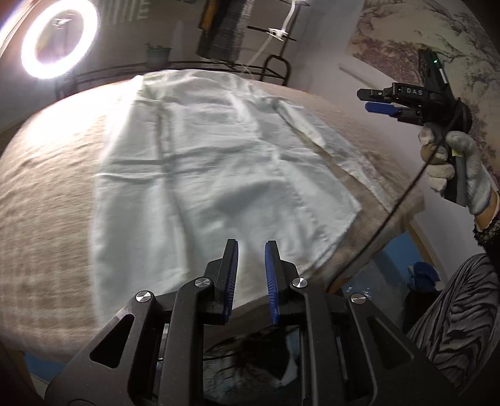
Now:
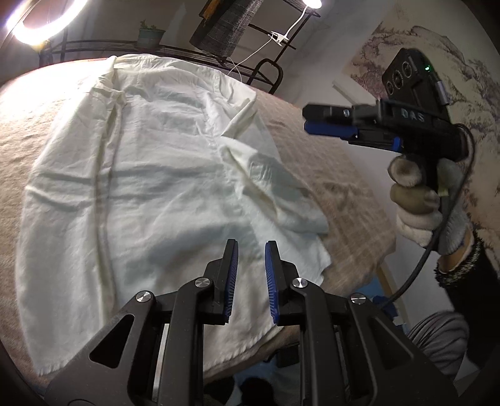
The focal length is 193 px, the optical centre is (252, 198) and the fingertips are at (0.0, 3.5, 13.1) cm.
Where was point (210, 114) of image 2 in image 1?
[238, 108]
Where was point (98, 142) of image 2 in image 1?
[155, 136]
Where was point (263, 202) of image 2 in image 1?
[297, 164]
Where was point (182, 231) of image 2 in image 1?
[239, 187]
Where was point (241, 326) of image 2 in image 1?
[295, 253]
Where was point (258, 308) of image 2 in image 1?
[306, 241]
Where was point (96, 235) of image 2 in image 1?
[169, 196]
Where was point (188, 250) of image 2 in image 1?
[246, 199]
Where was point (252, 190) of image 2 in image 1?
[287, 156]
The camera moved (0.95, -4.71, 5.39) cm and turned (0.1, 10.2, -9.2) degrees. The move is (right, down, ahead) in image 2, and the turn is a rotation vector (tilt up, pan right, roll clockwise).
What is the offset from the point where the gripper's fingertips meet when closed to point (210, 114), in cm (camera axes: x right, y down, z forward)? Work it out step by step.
In image 1: (238, 108)
Lens distortion: too large to triangulate
Depth by eye ≈ 29.7 cm
Right of the camera ≈ -7.1 cm
Down from the camera ≈ -14.2 cm
From the fingertips = (right, down, depth) − fingertips = (-7.1, -14.2, 29.7) − (0.0, 3.5, 13.1) = (-7.1, -17.7, 16.6) cm
Between the fingers? no
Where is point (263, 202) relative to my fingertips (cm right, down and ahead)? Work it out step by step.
In image 1: (297, 164)
Lens distortion: small
Without the rotation = (297, 164) rotated by (-0.1, -10.2, 9.2) degrees = (267, 170)
Parallax in y = 170 − 202 = -32 px
Pixels from centre = 170 − 198 = -28 px
Depth = (focal length × move down − pixels from centre × move ahead) ÷ parallax = (193 × (-4.71) − (-28) × 5.39) ÷ (-32) = (-909.03 − (-150.92)) ÷ (-32) = -758.11 ÷ (-32) = 23.7 cm
Right of the camera = (x − centre x) × depth ÷ focal length = (263 − 252) × 23.7 ÷ 193 = 1.4 cm
Down from the camera = (y − centre y) × depth ÷ focal length = (202 − 198) × 23.7 ÷ 193 = 0.5 cm
From the fingertips = (right, down, depth) − fingertips = (1.4, 0.5, 23.7) − (0.0, 3.5, 13.1) = (1.4, -3.0, 10.6) cm
Between the fingers? no
